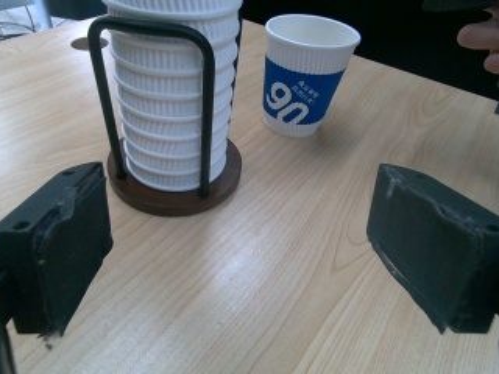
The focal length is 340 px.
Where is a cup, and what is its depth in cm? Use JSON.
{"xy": [295, 83], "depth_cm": 28.3}
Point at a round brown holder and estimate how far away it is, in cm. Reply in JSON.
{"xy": [170, 204], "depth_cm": 23.9}
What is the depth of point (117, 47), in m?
0.190
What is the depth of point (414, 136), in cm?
34.2
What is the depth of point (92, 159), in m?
0.285
